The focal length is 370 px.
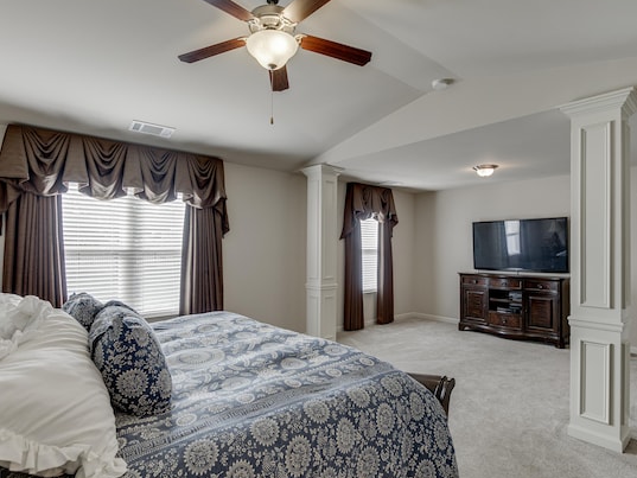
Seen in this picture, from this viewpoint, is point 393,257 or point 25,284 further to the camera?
point 393,257

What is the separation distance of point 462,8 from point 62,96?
2.84m

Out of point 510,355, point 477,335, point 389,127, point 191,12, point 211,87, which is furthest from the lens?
point 477,335

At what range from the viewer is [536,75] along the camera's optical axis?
2.87 meters

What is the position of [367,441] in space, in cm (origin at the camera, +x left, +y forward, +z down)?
(-19, 145, 79)

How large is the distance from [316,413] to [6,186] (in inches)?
127

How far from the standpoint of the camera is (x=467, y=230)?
20.7ft

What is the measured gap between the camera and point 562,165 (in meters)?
4.67

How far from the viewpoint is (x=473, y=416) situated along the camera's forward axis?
286 centimetres

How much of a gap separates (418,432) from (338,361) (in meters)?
0.48

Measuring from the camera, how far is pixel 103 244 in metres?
3.62

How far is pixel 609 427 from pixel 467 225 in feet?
13.7

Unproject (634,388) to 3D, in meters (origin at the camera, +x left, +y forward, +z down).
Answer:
(-2.88, 3.51, 1.37)

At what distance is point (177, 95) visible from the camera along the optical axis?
2.98 metres

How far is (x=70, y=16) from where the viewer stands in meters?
2.10

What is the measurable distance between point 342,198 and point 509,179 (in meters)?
2.48

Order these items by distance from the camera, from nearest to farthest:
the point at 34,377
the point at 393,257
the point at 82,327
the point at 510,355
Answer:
the point at 34,377, the point at 82,327, the point at 510,355, the point at 393,257

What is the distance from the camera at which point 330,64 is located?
2.88 meters

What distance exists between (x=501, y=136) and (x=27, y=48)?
3690mm

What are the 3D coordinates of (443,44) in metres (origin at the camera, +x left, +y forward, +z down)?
(-0.86, 2.64, -1.35)

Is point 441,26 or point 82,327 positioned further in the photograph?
point 441,26

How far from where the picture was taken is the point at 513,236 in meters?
5.64

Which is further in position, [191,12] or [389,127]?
[389,127]
